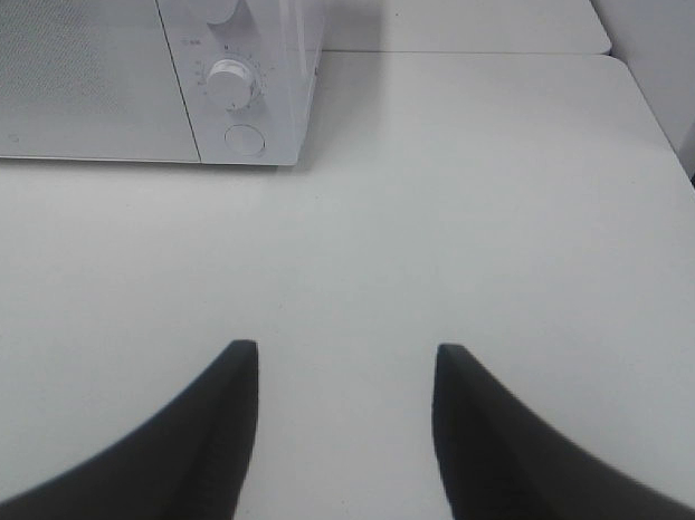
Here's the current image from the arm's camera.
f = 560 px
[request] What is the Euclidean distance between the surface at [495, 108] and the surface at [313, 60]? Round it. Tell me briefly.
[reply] Estimated: 20 centimetres.
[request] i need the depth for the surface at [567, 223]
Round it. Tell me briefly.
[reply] Around 49 centimetres.
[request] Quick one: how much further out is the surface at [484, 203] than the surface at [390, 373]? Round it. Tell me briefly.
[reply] Around 11 centimetres, I think.
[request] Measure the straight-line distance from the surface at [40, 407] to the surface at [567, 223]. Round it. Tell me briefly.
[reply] My estimate is 44 centimetres.
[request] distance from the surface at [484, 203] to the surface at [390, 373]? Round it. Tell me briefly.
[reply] Straight line: 19 centimetres.
